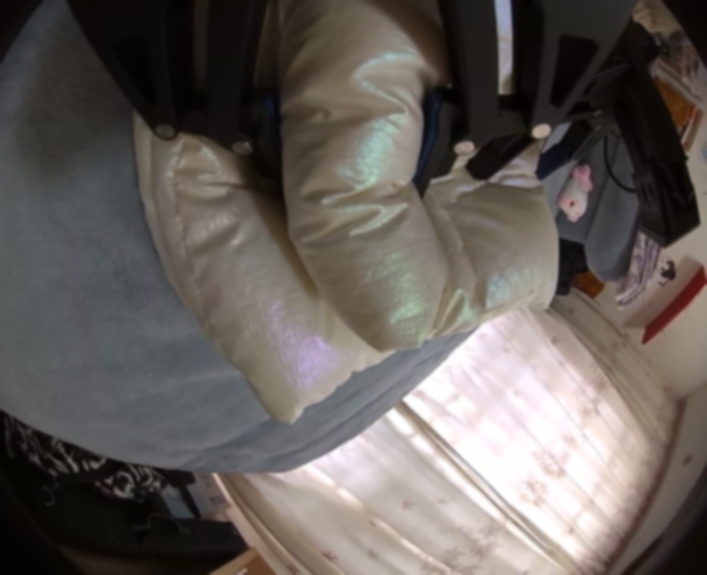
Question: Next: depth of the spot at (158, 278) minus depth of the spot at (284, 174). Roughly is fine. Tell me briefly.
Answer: By about 33 millimetres.

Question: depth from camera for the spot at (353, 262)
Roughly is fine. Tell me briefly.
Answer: Roughly 80 millimetres.

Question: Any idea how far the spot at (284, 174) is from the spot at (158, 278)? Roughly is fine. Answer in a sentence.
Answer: I get 92 millimetres.

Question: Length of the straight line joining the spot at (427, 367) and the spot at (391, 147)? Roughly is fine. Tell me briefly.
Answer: Straight line: 955 millimetres.

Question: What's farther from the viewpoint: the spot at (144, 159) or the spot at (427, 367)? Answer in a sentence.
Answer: The spot at (427, 367) is the more distant one.

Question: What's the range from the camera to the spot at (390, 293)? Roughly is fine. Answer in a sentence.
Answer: It's roughly 83 millimetres from the lens.

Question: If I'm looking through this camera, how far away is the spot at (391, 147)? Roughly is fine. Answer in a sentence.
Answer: The depth is 71 millimetres.

